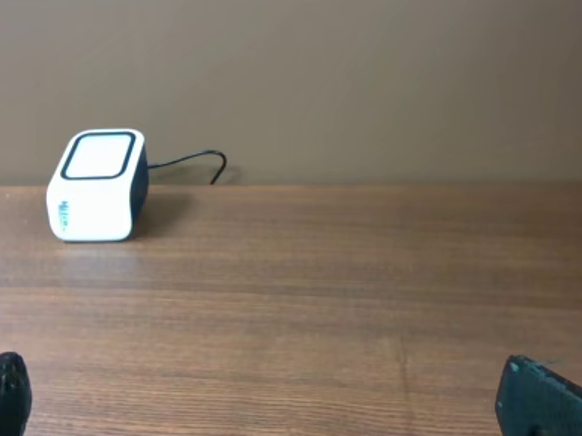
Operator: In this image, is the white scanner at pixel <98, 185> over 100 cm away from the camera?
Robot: No.
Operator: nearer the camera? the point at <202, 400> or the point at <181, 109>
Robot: point at <202, 400>
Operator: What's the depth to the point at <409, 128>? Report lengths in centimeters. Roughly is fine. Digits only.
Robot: 61
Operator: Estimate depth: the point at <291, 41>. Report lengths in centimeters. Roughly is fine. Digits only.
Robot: 56
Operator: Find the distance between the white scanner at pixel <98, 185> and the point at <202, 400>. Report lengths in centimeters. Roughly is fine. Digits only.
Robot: 27
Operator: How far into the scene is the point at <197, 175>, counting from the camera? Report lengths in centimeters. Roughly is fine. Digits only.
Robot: 65
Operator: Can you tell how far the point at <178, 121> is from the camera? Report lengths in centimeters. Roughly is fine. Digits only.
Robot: 62
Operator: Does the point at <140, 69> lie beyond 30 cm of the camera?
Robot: Yes.
